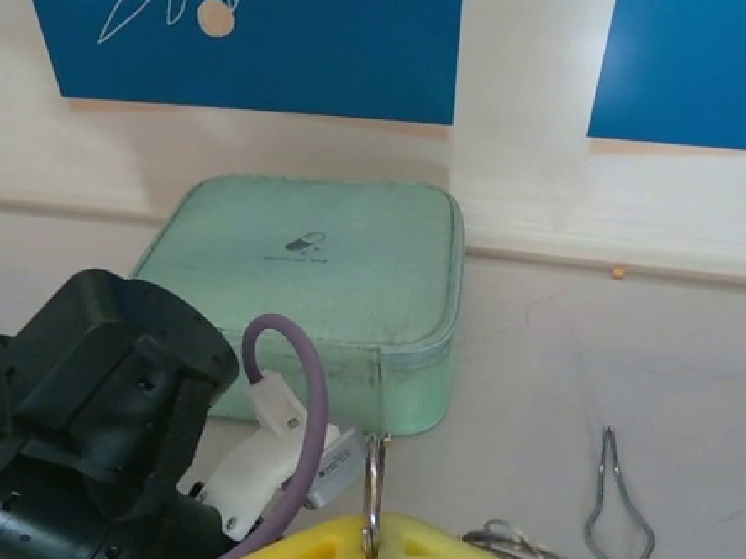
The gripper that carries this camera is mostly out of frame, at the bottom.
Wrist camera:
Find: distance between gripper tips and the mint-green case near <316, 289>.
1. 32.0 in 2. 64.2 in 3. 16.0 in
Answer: 3. 16.0 in
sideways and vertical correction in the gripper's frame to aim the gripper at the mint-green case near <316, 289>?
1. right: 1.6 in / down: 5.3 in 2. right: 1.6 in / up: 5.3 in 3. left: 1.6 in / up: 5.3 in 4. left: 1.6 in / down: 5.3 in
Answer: 4. left: 1.6 in / down: 5.3 in
